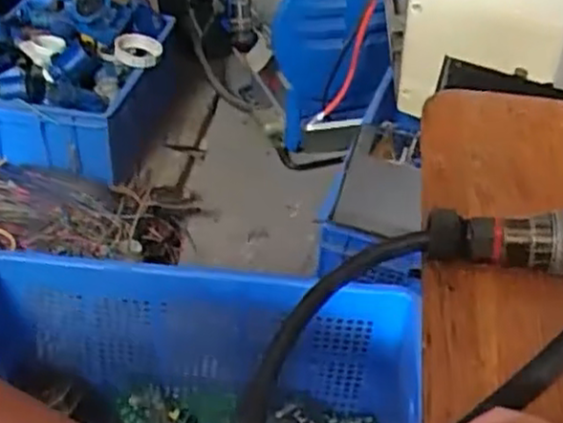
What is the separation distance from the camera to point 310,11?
1.581 metres

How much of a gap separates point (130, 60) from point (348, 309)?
92.4 centimetres

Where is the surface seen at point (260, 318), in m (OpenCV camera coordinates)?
(-0.029, 0.145, 0.995)

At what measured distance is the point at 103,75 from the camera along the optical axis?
1632mm

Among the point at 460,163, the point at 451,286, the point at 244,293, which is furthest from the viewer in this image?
the point at 244,293

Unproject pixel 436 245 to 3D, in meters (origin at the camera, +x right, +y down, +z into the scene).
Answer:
(0.116, 0.025, 0.547)

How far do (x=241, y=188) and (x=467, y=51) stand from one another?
726mm

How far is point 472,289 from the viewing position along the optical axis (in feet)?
1.750

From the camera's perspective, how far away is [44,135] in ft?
4.975

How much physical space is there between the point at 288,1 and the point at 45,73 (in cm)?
56.0

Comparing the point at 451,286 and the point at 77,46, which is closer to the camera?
the point at 451,286

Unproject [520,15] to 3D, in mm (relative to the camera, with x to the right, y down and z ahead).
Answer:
(382, -312, 1163)

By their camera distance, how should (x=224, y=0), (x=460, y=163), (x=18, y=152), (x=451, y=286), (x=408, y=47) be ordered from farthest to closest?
(x=224, y=0) → (x=18, y=152) → (x=408, y=47) → (x=460, y=163) → (x=451, y=286)

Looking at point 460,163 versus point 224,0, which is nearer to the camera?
point 460,163

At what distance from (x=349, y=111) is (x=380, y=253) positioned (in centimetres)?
121.9

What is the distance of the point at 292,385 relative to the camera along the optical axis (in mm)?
1043

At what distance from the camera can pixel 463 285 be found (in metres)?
0.535

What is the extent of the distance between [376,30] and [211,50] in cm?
50.4

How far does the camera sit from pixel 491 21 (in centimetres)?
119.3

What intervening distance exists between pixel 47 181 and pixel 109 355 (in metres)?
0.612

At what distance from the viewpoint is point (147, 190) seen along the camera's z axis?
158.2 centimetres

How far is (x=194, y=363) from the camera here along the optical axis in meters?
1.050

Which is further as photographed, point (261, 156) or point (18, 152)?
point (261, 156)
